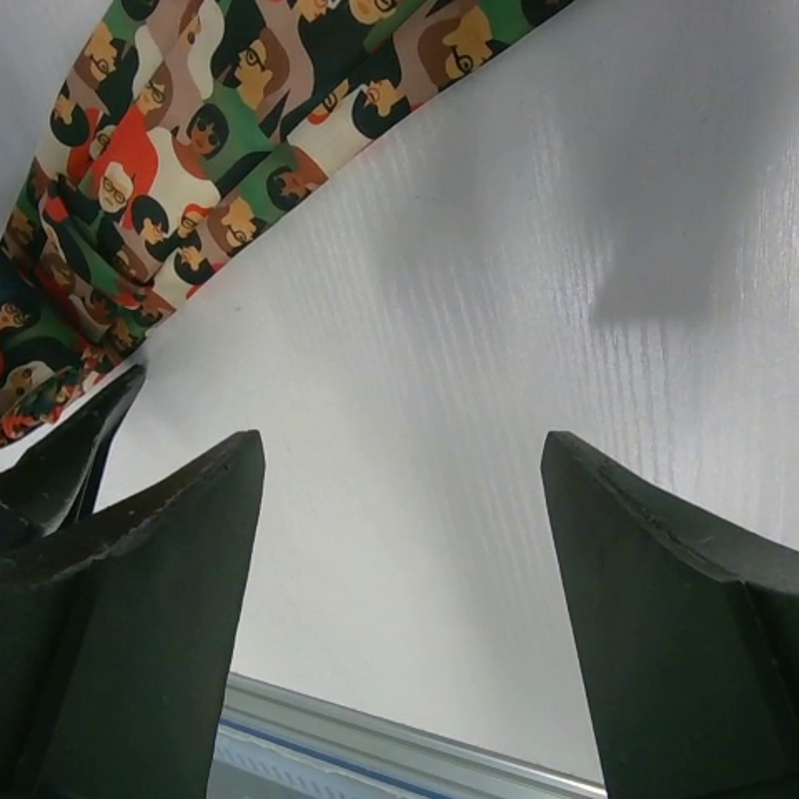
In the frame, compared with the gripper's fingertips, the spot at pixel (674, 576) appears lower.
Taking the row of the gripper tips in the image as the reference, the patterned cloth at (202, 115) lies above it.
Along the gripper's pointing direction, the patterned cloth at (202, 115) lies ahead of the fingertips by 3 inches.
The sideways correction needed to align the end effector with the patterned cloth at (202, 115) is 2 inches to the left.
